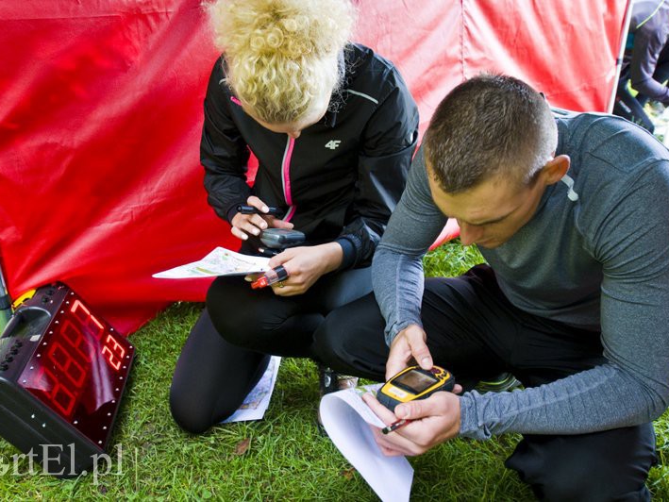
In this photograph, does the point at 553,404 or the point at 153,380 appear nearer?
the point at 553,404

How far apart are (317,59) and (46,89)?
3.13ft

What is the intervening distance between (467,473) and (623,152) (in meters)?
0.97

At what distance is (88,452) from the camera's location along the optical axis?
1.63 metres

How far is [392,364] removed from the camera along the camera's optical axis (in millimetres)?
1414

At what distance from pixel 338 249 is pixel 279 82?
0.53 meters

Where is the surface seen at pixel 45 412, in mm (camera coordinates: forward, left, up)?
(1540, 765, -429)

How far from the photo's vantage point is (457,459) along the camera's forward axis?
170cm

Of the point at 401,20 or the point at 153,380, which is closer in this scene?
the point at 153,380

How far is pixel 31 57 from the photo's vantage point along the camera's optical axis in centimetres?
178

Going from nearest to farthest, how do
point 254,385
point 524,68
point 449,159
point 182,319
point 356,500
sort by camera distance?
point 449,159 → point 356,500 → point 254,385 → point 182,319 → point 524,68

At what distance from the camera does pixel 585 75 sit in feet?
10.9

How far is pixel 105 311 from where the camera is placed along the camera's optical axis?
223 centimetres

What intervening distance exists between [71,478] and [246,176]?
3.69ft

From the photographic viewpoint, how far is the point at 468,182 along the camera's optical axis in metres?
1.12

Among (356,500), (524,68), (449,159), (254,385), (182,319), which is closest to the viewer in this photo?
(449,159)

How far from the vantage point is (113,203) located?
2.10 m

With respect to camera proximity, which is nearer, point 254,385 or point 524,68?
point 254,385

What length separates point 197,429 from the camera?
178cm

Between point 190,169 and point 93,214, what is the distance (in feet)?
1.24

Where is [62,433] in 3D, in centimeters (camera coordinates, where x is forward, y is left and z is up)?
(159, 74, -50)

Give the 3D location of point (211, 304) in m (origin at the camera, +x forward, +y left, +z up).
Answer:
(1.79, 0.37, -0.16)

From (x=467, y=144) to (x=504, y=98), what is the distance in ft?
0.39
